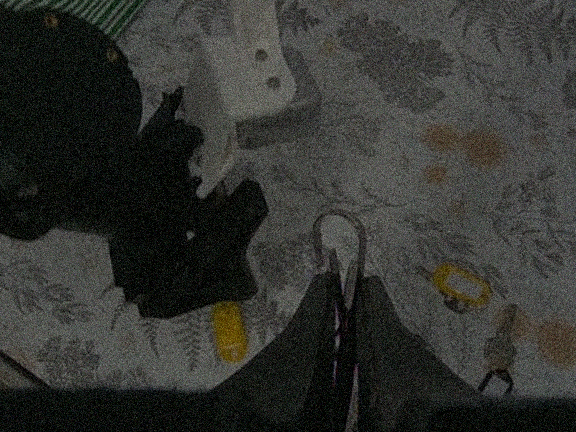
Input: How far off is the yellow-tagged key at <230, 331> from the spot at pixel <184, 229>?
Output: 18.0 centimeters.
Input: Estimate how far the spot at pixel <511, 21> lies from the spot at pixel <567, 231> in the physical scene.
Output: 22.9 centimeters.
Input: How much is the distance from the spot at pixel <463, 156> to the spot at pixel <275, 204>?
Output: 17.5 centimeters.
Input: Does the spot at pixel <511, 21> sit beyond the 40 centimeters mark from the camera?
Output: Yes.
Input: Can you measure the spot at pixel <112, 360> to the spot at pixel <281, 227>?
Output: 16.7 centimeters.
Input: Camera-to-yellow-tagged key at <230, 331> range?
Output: 45.8 centimeters.
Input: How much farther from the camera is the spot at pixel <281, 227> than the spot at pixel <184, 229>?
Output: 19.7 centimeters.
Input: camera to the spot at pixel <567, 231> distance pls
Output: 48.1 centimeters.
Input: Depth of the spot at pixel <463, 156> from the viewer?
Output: 51.2 centimeters.
